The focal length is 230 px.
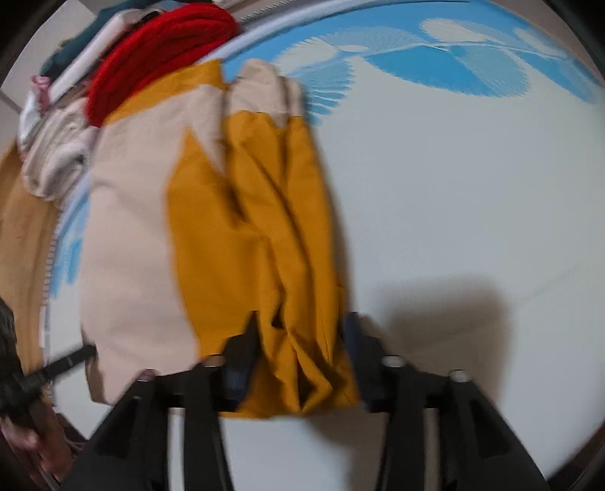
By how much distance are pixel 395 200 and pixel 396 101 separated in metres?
0.120

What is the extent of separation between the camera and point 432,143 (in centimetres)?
15.5

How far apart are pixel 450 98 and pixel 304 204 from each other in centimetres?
19.7

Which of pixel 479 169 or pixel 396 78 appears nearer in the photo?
pixel 479 169

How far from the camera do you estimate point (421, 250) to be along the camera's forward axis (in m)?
0.137

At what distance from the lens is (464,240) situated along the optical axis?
0.128 meters

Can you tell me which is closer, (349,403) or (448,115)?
(349,403)

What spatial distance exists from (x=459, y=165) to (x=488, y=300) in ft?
0.338

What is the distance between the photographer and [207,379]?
0.065 metres

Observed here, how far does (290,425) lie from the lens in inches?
5.09

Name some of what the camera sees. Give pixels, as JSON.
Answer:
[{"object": "red knit", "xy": [159, 49]}]

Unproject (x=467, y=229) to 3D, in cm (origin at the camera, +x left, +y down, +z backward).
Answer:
(-11.1, -1.8, -12.8)

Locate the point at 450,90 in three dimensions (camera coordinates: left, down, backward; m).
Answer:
(-0.157, -0.177, -0.163)

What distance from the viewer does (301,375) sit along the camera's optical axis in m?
0.101

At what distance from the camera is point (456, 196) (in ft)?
0.450

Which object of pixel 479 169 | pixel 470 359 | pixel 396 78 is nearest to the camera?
pixel 470 359

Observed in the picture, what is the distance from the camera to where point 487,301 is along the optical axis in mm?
111

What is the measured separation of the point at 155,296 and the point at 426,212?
0.189 metres
